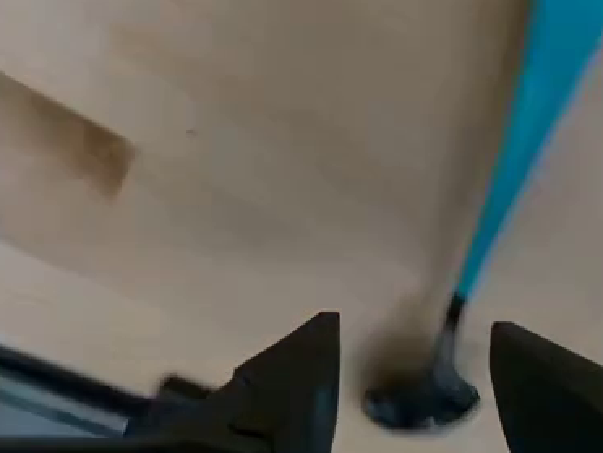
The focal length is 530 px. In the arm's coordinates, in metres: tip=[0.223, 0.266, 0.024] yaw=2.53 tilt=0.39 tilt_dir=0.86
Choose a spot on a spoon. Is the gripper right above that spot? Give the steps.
Spoon: at (495, 210)
Spot straight below the gripper: (419, 250)
Error right in the picture ≈ 0.016 m
Error up in the picture ≈ 0.012 m
Picture right, in the arm's axes = (cos(yaw), sin(yaw)) = (cos(2.53), sin(2.53)) = (-0.819, 0.574)
Picture up, in the arm's axes = (-sin(yaw), cos(yaw)) = (-0.574, -0.819)
Move = error right · picture right + error up · picture up = 0.016 · (-0.819, 0.574) + 0.012 · (-0.574, -0.819) = (-0.020, -0.001) m
Target = tip + move = (0.223, 0.266) + (-0.020, -0.001) = (0.203, 0.265) m
Length of the move = √((-0.020)² + (-0.001)²) = 0.02002 m
Lined up (within 0.02 m)? 0.02002 ≥ 0.02, so no
